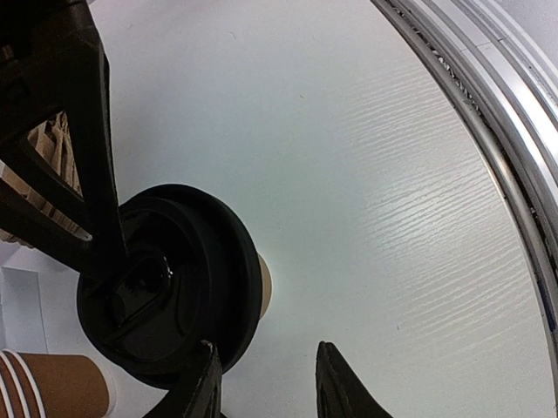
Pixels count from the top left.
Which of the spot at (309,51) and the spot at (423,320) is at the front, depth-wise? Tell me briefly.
That would be the spot at (423,320).

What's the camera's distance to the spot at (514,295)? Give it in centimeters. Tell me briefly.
14.7 cm.

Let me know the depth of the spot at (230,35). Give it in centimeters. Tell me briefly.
28.1 cm.

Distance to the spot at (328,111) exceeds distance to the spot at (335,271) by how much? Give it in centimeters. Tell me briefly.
The spot at (328,111) sits 3.2 cm further back.

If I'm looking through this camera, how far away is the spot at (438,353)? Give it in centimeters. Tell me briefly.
Depth: 15.6 cm.

